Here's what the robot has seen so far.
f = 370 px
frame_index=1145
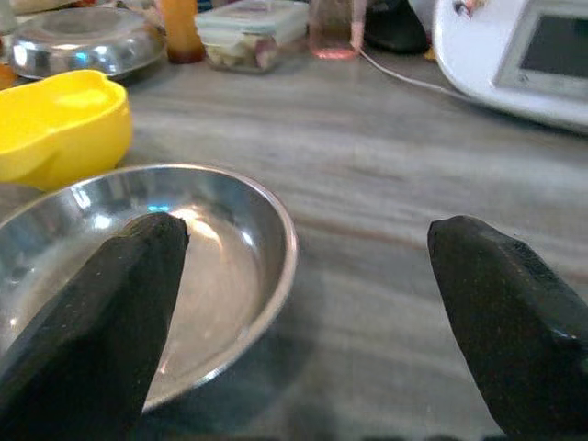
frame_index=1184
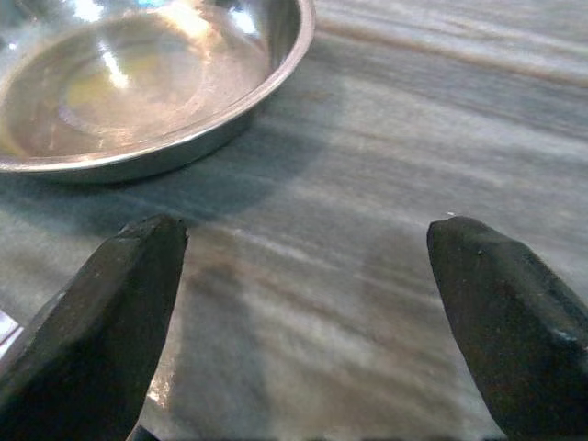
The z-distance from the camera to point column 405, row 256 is 12 centimetres.
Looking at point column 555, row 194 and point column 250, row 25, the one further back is point column 250, row 25.
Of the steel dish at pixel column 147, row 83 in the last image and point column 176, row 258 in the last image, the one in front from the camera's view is point column 176, row 258 in the last image.
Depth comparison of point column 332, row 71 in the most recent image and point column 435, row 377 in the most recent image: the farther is point column 332, row 71 in the most recent image.
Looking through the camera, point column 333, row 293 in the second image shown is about 11 centimetres away.
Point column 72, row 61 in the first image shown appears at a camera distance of 41 centimetres.
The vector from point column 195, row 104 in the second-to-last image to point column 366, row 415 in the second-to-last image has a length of 35 centimetres.
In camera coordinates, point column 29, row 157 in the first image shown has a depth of 21 centimetres.
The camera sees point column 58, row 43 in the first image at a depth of 41 centimetres.
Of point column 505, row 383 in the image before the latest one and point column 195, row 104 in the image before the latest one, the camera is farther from point column 195, row 104 in the image before the latest one.
